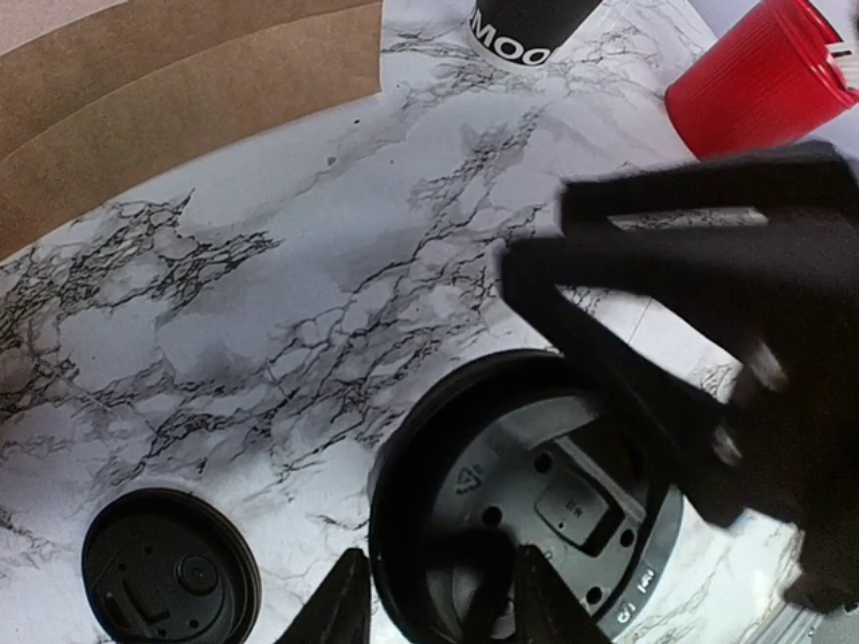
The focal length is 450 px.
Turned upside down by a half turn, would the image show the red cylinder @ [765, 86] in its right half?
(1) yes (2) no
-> (2)
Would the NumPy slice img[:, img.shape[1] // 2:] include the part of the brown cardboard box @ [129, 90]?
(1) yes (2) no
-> (2)
